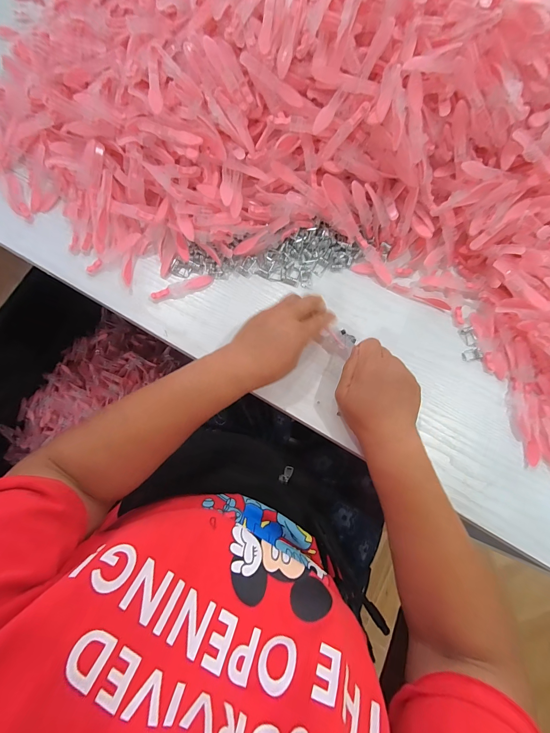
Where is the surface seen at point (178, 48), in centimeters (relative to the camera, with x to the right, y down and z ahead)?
(-11.0, -36.2, 36.2)

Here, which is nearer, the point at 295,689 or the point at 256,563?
the point at 295,689

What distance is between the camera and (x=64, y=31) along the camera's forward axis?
36.4 centimetres

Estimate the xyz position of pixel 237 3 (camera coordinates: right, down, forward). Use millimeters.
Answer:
(-41, -393, 344)

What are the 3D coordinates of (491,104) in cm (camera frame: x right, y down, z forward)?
(23.5, -28.5, 34.5)

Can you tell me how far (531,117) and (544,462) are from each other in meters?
0.396

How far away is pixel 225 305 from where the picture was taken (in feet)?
1.326

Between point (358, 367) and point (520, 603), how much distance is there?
137.4 cm

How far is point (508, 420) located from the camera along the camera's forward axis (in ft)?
1.260

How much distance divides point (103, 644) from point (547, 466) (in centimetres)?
45.7

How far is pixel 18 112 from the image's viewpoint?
380 millimetres

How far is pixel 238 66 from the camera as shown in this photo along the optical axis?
35.0 cm

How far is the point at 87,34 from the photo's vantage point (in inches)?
14.56

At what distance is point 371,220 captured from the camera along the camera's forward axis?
0.407 metres

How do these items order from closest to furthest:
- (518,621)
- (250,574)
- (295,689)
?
(295,689) < (250,574) < (518,621)

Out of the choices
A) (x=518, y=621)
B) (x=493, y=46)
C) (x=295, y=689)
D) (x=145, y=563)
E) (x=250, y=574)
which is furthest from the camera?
(x=518, y=621)

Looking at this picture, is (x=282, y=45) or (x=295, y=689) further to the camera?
(x=282, y=45)

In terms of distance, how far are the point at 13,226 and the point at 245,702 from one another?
1.732 feet

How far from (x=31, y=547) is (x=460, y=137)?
55.6 cm

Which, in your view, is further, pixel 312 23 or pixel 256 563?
pixel 312 23

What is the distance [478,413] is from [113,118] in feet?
1.804

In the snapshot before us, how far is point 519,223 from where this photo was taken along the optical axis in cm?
37.2

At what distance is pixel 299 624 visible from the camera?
246 millimetres
